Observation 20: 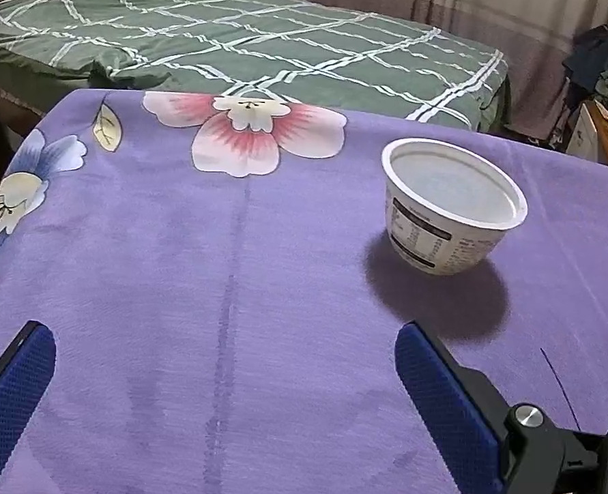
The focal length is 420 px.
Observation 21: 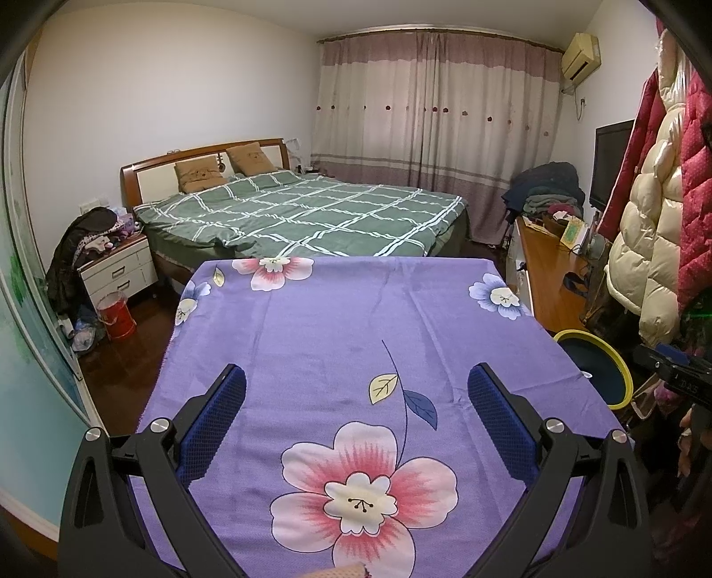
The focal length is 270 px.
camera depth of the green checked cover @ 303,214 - 59 inches.
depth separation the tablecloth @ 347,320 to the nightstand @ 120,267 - 36 inches.
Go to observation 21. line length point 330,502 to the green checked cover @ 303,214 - 58 inches.
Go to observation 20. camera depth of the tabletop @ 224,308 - 8 inches.
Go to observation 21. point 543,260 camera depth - 44 inches.
